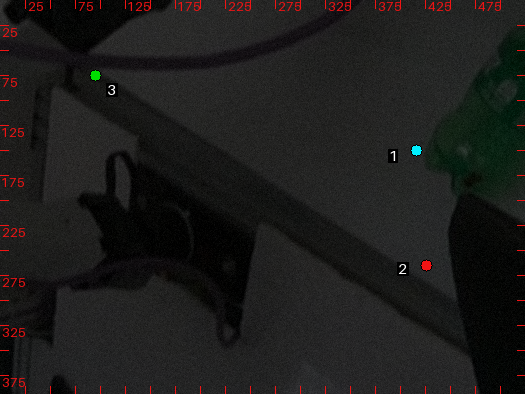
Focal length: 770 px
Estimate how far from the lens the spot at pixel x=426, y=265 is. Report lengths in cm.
60.0 centimetres
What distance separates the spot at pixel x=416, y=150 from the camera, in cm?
58.7 centimetres
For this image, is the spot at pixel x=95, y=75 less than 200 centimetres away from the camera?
yes
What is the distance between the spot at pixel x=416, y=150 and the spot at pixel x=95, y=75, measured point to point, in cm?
47.1 centimetres
